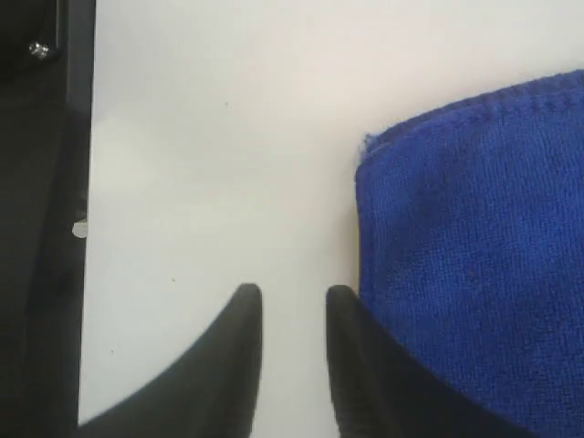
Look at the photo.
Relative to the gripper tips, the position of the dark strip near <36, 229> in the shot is higher.
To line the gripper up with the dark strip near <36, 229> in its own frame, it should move 0.141 metres to the left and 0.030 metres down.
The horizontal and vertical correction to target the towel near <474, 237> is 0.058 metres to the right and 0.011 metres up.
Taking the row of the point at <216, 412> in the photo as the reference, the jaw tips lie above it.
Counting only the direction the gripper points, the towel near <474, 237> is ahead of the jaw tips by 0.031 metres.
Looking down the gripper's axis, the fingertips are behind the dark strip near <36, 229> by 0.131 metres.
